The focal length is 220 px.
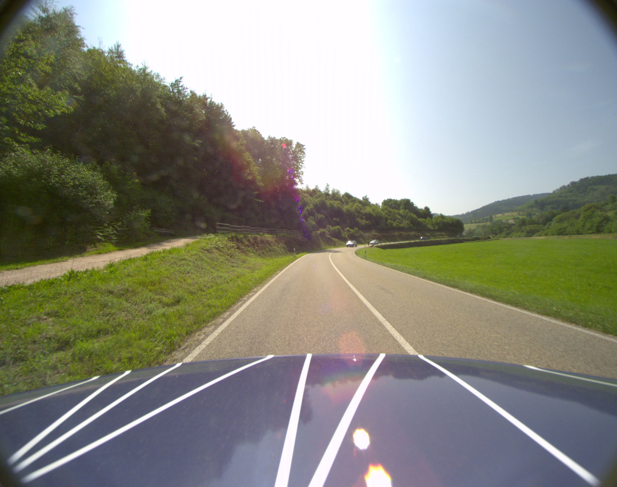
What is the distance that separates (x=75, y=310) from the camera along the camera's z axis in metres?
3.92

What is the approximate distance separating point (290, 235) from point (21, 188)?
3721 cm

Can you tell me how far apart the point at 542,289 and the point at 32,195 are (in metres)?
21.8

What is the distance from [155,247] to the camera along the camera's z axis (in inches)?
464

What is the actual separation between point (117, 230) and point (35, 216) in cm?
294

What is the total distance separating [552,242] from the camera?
147 ft

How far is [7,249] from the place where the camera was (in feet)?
23.7

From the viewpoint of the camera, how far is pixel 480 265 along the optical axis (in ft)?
64.6

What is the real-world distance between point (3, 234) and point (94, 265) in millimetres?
3471

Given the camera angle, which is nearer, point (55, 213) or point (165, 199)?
point (55, 213)

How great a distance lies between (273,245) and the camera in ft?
95.8

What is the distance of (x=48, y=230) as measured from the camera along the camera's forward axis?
8678 millimetres

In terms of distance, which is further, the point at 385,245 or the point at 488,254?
the point at 385,245

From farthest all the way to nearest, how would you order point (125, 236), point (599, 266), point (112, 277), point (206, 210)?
point (206, 210), point (599, 266), point (125, 236), point (112, 277)

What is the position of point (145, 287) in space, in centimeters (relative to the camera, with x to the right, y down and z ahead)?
(-421, 107, 555)

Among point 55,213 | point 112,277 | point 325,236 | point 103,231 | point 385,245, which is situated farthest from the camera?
point 385,245

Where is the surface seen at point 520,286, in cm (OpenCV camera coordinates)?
(995, 189, 1021)

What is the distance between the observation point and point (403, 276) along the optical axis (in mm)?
10096

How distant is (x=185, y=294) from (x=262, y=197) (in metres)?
47.4

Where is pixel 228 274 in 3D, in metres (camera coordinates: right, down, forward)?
(-3.59, 1.25, 9.54)

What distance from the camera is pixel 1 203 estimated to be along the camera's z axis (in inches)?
312

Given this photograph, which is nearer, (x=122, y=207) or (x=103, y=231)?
(x=103, y=231)

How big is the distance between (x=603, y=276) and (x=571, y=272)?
195 centimetres
